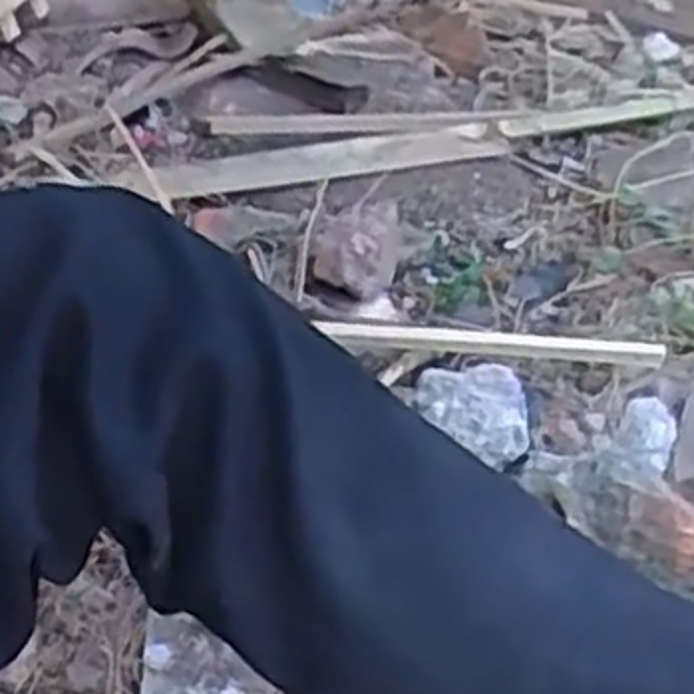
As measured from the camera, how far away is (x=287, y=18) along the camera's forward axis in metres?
0.899

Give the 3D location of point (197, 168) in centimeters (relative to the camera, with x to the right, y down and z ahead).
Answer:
(-10.3, -12.1, 80.3)

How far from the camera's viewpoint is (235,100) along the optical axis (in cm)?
86.1

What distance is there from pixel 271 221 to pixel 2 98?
9.35 inches

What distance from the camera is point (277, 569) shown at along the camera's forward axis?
40.9 centimetres

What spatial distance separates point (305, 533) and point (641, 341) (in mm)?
327

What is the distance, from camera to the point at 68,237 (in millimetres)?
396

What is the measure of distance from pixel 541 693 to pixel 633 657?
3.3 cm

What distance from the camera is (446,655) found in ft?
1.331

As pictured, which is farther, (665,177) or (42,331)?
(665,177)

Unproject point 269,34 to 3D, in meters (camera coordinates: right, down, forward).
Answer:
(-0.061, -0.235, 0.904)

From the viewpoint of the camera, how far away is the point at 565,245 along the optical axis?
0.791 meters

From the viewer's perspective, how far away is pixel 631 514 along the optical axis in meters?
0.556

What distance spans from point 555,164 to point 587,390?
214 millimetres

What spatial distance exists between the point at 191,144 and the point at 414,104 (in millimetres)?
167

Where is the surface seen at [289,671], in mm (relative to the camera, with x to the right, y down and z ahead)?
(-22, 121, 427)

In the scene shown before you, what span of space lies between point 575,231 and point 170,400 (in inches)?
18.98

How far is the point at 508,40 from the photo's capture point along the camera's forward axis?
100.3cm

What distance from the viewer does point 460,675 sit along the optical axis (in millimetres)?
407
